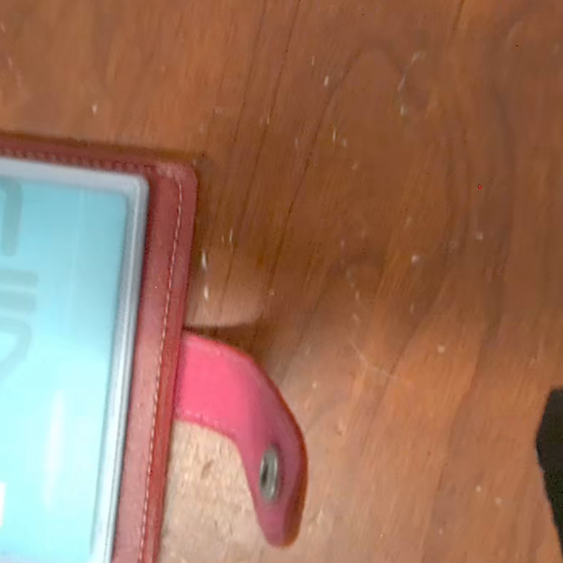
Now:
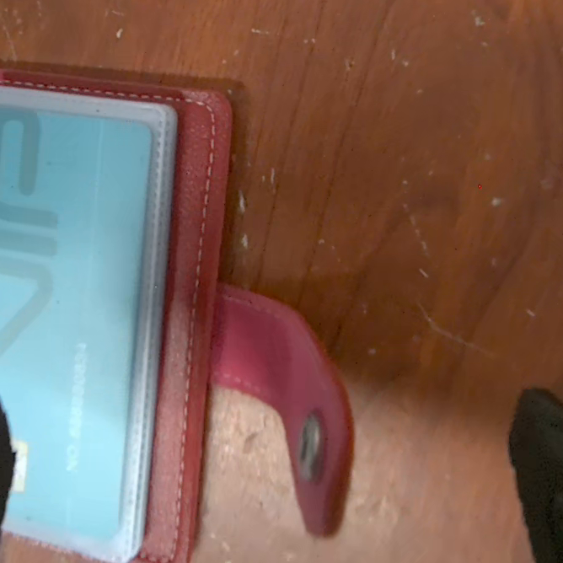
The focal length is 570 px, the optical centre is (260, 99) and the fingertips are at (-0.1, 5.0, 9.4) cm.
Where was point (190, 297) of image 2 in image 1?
[158, 346]
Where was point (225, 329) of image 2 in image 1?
[187, 372]
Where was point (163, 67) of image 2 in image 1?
[135, 139]
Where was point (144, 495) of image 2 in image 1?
[113, 523]
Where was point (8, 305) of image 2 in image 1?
out of view
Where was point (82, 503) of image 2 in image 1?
[55, 534]
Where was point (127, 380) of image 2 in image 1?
[100, 421]
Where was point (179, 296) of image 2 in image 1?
[147, 345]
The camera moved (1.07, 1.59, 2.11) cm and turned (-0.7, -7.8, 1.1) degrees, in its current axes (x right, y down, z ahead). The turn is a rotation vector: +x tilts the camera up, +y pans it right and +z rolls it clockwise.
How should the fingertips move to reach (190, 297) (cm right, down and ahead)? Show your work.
Match in image 1: (158, 346)
Lens distortion: small
Without the rotation = (158, 346) rotated by (0.7, 7.8, -1.1) degrees = (242, 335)
Shift in x = 242 - 190 = 52 px
Pixels from centre = 242 - 260 = -18 px
Depth = (focal length × move right - pixels from centre × move ahead) / shift = (570 × 1.07 - (-18) × 2.11) / 52 = (609.9 - (-37.98)) / 52 = 647.88 / 52 = 12.5 cm
Right of the camera ≈ -1.5 cm
Down from the camera ≈ 4.1 cm
From the fingertips = (right, down, depth) - fingertips = (-1.5, 4.1, 12.5) - (-0.1, 5.0, 9.4) = (-1.4, -0.9, 3.1) cm
Between the fingers? no
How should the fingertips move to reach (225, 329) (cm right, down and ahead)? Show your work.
Match in image 1: (187, 372)
Lens distortion: small
Without the rotation = (187, 372) rotated by (0.7, 7.8, -1.1) degrees = (270, 362)
Shift in x = 270 - 225 = 45 px
Pixels from centre = 270 - 260 = 10 px
Depth = (focal length × move right - pixels from centre × move ahead) / shift = (570 × 1.07 - 10 × 2.11) / 45 = (609.9 - 21.1) / 45 = 588.8 / 45 = 13.1 cm
Right of the camera ≈ -0.8 cm
Down from the camera ≈ 5.0 cm
From the fingertips = (right, down, depth) - fingertips = (-0.8, 5.0, 13.1) - (-0.1, 5.0, 9.4) = (-0.7, 0.0, 3.7) cm
Between the fingers? no
